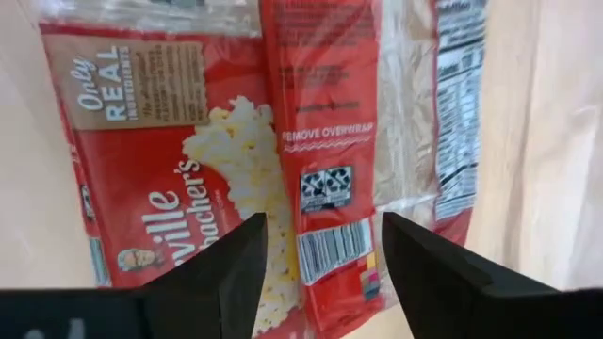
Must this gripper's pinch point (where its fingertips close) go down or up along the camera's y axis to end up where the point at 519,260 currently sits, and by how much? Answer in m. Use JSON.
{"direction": "down", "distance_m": 0.041}

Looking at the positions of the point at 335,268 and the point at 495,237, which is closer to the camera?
the point at 335,268

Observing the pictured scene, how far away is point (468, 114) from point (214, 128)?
0.372ft

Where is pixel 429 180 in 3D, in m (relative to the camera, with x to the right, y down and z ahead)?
(0.059, 0.004, 0.138)

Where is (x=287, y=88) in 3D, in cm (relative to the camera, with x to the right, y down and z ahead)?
(-0.4, -2.6, 9.6)

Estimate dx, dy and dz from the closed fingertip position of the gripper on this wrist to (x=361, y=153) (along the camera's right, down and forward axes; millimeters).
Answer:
(12, -25, 2)

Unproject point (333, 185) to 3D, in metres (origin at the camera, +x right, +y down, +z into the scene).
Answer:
(0.012, 0.006, 0.110)

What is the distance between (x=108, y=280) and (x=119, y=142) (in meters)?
0.052

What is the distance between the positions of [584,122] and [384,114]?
134 mm

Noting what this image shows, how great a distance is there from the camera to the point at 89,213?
0.335 ft

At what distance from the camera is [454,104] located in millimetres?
134

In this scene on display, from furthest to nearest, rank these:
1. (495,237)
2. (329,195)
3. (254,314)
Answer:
(495,237)
(329,195)
(254,314)

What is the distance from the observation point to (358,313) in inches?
5.07

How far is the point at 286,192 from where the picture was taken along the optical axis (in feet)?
0.351

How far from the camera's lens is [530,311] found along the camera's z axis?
4.7cm

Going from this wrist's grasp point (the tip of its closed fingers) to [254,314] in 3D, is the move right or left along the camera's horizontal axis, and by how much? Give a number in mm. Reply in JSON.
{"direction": "left", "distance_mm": 23}

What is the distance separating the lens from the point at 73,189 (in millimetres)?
127

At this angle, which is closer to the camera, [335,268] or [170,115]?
[170,115]

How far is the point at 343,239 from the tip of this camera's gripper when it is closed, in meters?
0.012

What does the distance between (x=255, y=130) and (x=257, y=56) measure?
0.025 metres

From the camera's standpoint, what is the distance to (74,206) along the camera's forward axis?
0.425 feet

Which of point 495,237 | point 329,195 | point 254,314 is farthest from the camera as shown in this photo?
point 495,237

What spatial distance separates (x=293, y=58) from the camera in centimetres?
9.4

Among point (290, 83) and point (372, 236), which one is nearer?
point (290, 83)

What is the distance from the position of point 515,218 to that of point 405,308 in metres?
0.140

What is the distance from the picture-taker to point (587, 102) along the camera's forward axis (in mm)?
164
